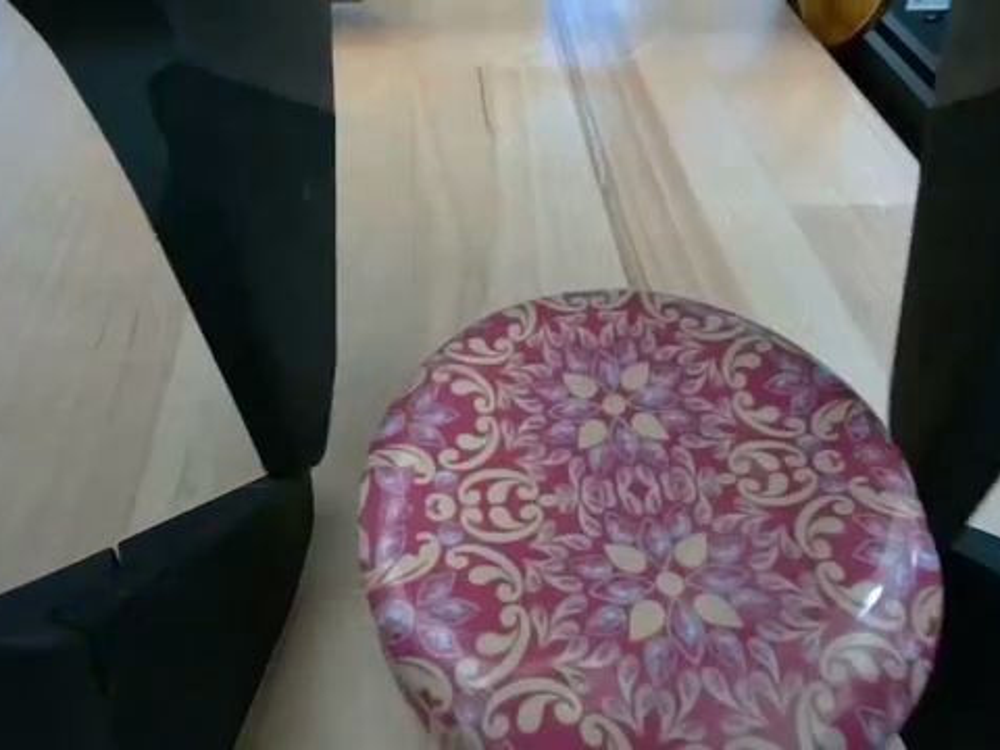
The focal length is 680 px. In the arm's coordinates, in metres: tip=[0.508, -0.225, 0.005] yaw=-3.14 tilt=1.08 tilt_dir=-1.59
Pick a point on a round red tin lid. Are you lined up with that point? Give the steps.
Round red tin lid: pixel (653, 521)
Going straight down, the gripper lands at: (554, 498)
Gap right in the picture: about 0.006 m
Gap up in the picture: about -0.022 m
Picture right, in the arm's axes = (cos(yaw), sin(yaw)) = (cos(-3.14), sin(-3.14)) = (-1.000, -0.002)
Picture up, in the arm's axes = (-sin(yaw), cos(yaw)) = (0.002, -1.000)
Move = gap right * picture right + gap up * picture up = 0.006 * (-1.000, -0.002) + (-0.022) * (0.002, -1.000) = (-0.006, 0.022) m
Goal = tip + move = (0.508, -0.225) + (-0.006, 0.022) = (0.502, -0.203) m
Distance to move = sqrt((-0.006)^2 + 0.022^2) = 0.023 m
Lined up (within 0.02 m)? 0.023 >= 0.02, so no
